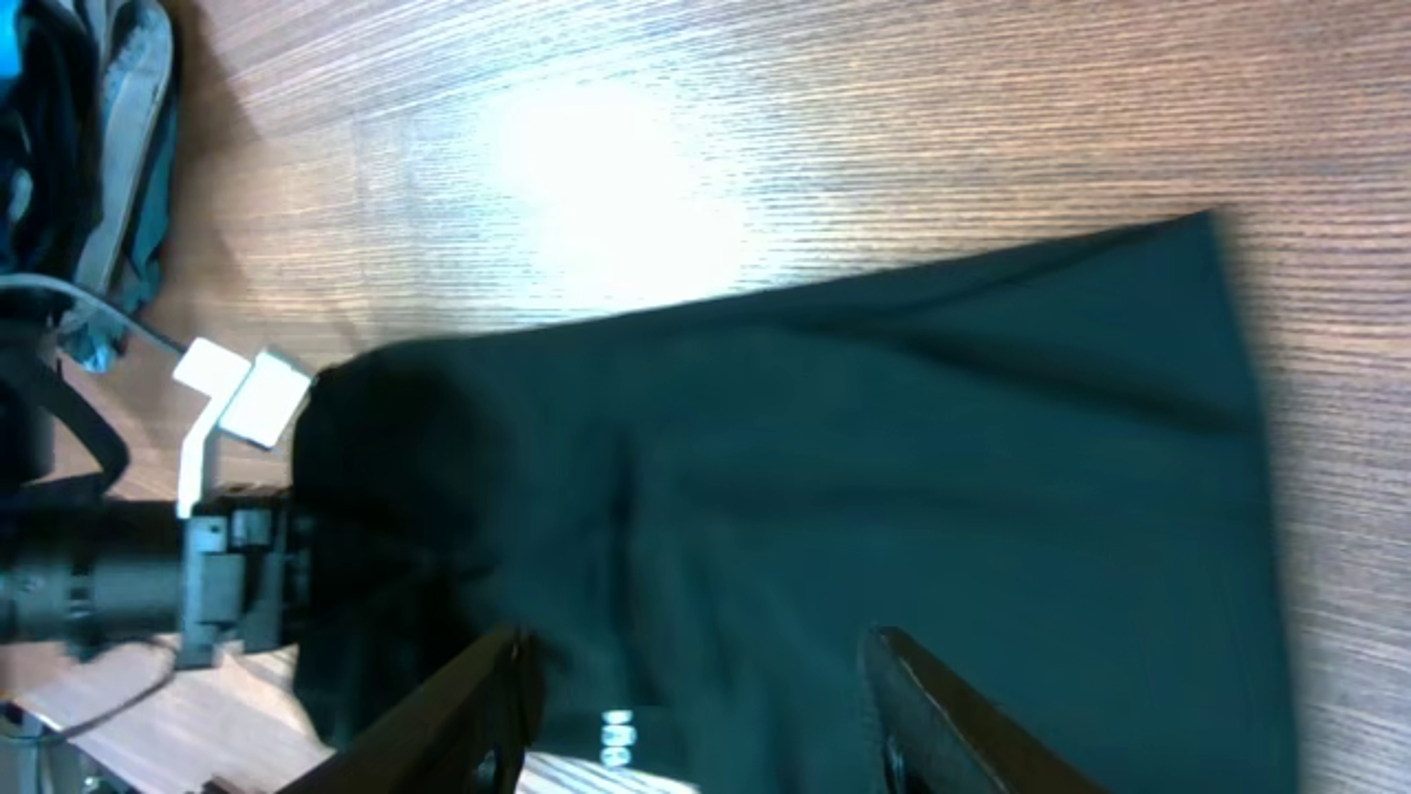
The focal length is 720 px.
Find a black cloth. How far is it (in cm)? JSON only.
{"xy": [933, 451], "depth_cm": 23.0}
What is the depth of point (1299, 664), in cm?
19.3
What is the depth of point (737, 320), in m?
0.261
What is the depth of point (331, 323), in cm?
38.4
